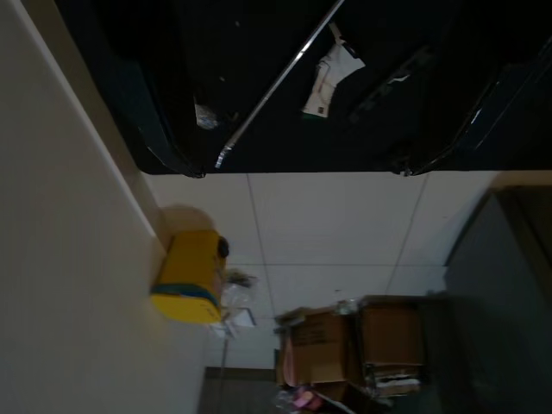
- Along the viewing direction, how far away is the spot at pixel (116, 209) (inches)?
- About 32.8 in from the camera.
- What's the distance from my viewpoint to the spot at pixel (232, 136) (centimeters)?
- Around 78.1 cm.
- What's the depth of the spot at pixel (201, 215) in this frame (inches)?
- The depth is 40.1 in.
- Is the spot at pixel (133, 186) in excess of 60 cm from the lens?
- Yep
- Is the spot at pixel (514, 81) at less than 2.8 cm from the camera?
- Nope
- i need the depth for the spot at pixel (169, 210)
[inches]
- Depth: 39.8 in.
